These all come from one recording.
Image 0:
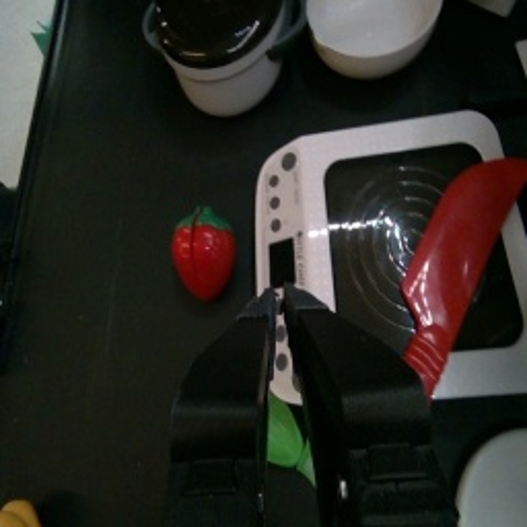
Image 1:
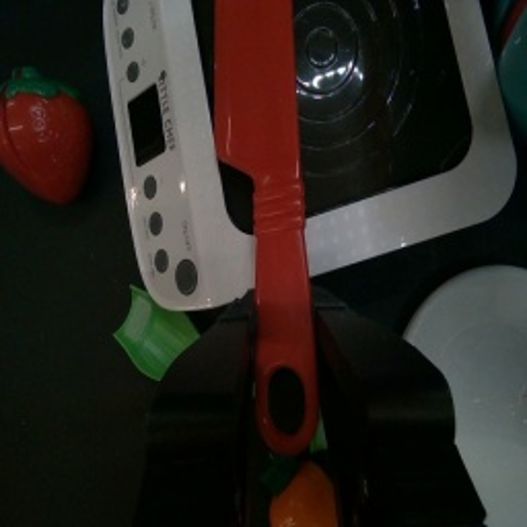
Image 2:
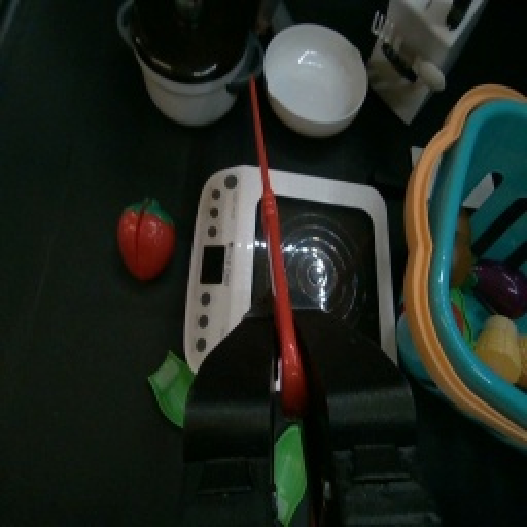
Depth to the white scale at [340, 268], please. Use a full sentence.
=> Seen from the camera, the white scale at [340, 268] lies at a depth of 30.1 cm.
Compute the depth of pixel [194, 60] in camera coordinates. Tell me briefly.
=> The range from the camera to pixel [194, 60] is 30.7 cm.
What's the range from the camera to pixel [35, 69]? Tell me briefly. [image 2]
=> Pixel [35, 69] has a depth from the camera of 36.2 cm.
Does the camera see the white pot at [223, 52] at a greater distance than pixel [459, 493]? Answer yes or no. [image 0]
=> yes
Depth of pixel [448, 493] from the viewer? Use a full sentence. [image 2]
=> Relative to the camera, pixel [448, 493] sits at a depth of 27.4 cm.
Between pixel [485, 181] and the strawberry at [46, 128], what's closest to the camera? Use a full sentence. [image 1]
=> Depth-wise, of pixel [485, 181] and the strawberry at [46, 128], the nearer is pixel [485, 181].
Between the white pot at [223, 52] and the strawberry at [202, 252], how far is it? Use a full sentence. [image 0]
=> The estimated distance from the white pot at [223, 52] to the strawberry at [202, 252] is 12.8 cm.
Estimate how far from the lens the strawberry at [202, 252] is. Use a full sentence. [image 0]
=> As far as I can tell, the strawberry at [202, 252] is 23.2 cm from the camera.
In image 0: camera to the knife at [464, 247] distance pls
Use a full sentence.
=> The knife at [464, 247] appears at a camera distance of 20.9 cm.
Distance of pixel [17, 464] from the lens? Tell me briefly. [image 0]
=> Looking through the camera, pixel [17, 464] is about 24.5 cm away.
